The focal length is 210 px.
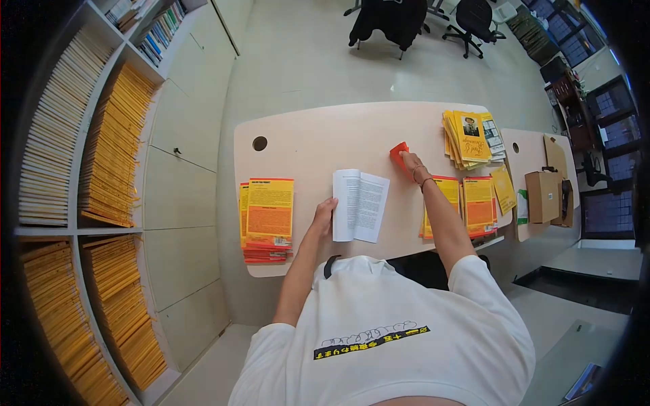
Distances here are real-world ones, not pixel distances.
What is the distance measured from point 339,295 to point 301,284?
5.54 inches

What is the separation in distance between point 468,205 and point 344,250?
0.52 m

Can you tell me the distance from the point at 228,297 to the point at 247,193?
1.23m

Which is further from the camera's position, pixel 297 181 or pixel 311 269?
pixel 297 181

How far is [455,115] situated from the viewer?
0.67 metres

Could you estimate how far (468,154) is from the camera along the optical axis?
2.168 ft

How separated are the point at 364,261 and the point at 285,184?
1.154 feet

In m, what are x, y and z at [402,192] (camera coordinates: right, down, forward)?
(0.257, -0.033, 0.714)

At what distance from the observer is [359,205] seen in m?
0.70

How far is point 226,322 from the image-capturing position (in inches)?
50.34

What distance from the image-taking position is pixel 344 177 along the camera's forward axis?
0.68 metres

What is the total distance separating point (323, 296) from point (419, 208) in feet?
1.63

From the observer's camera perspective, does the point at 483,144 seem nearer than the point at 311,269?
No

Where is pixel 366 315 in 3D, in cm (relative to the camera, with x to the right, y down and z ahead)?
(5.4, 17.3, 27.8)

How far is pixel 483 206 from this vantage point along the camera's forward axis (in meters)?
0.69

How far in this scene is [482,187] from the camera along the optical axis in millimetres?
705

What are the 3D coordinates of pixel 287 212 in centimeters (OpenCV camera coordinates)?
(-14.4, 3.6, 67.4)

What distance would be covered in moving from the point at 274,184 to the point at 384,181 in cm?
38.4

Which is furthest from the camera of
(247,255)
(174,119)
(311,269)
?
(174,119)

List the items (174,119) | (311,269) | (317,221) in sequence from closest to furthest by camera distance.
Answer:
(311,269) → (317,221) → (174,119)

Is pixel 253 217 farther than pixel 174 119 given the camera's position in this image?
No

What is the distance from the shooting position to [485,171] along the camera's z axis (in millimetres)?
725

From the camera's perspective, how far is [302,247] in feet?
1.80
